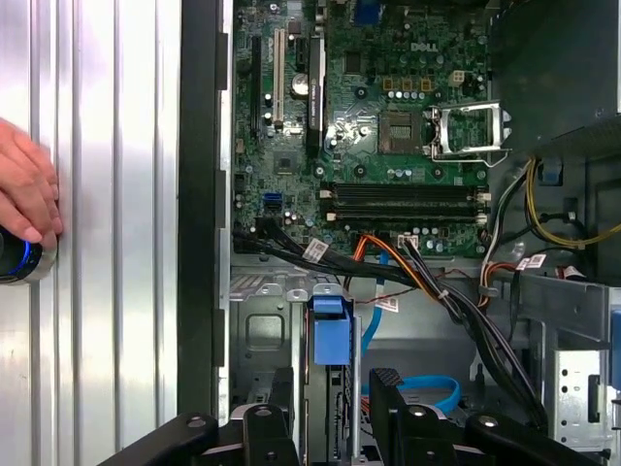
| estimated depth of the spot at pixel (482, 57) (inches) | 14.6 |
| less depth (the spot at pixel (226, 197) vs the board at (388, 126)) | spot at pixel (226, 197) |
| Euclidean the board at (388, 126)–the spot at pixel (465, 84) (inches) | 3.4 |
| estimated depth of the spot at pixel (307, 36) (inches) | 14.3 |
| Euclidean the spot at pixel (482, 57)–the spot at pixel (285, 90) (inches) | 7.7 |
| camera range to the spot at pixel (285, 90) (inches) | 14.2 |
| deeper object, the spot at pixel (538, 235) vs the spot at pixel (185, 392) | spot at pixel (538, 235) |
| distance from the spot at pixel (185, 392) to the spot at pixel (538, 235) (inches) | 12.6 |
